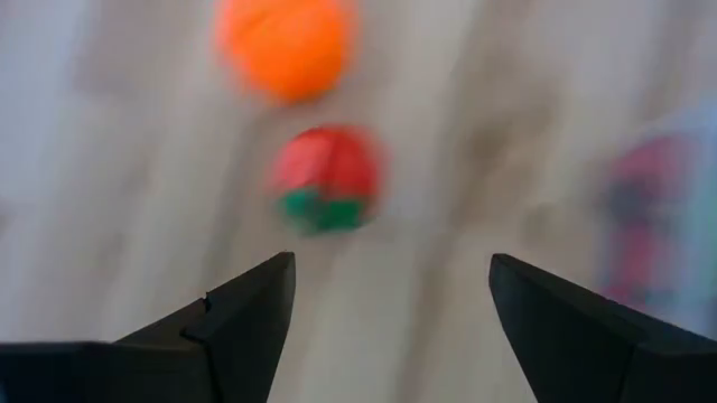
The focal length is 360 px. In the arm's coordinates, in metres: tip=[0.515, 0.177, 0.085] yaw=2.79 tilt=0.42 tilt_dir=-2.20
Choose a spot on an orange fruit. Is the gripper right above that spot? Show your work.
Orange fruit: pixel (286, 46)
Going straight down, the gripper lands at: (367, 252)
Offset right in the picture ≈ -0.035 m
Offset up in the picture ≈ 0.078 m
Picture right, in the arm's axes = (cos(yaw), sin(yaw)) = (cos(2.79), sin(2.79)) = (-0.939, 0.344)
Picture up, in the arm's axes = (-sin(yaw), cos(yaw)) = (-0.344, -0.939)
Move = offset right · picture right + offset up · picture up = -0.035 · (-0.939, 0.344) + 0.078 · (-0.344, -0.939) = (0.006, -0.085) m
New position = tip + move = (0.515, 0.177) + (0.006, -0.085) = (0.521, 0.092) m
Length of the move = √(0.006² + (-0.085)²) = 0.085 m
Lined up (within 0.02 m)? 0.085 ≥ 0.02, so no
